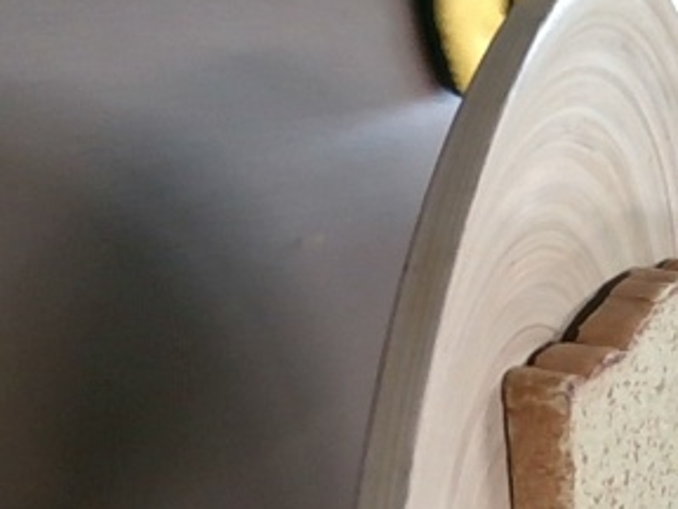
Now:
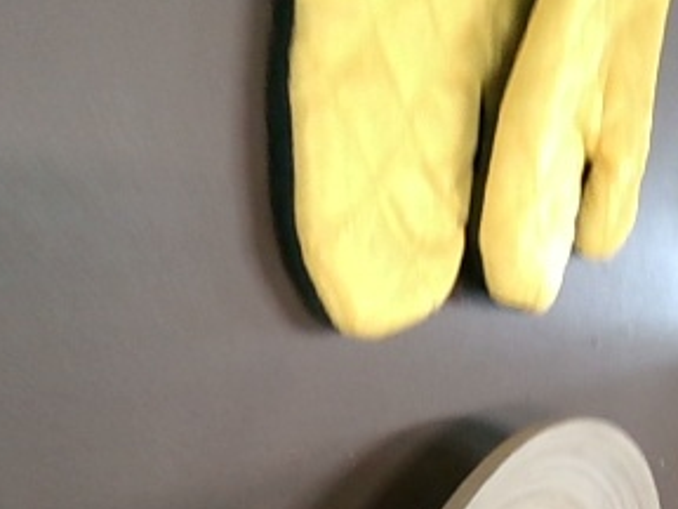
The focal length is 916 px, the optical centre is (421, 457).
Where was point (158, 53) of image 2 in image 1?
out of view
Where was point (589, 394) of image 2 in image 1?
hidden
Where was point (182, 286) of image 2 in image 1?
[391, 72]
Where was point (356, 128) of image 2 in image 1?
out of view
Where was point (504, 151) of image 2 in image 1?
out of view
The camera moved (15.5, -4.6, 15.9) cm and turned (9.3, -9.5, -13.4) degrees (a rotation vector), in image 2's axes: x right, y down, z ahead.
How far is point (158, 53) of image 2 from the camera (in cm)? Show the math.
Match in image 1: out of view, so can't triangulate
Depth ~ 24.0 cm
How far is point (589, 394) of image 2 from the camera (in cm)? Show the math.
Match in image 1: hidden, so can't triangulate
Depth ~ 50.3 cm
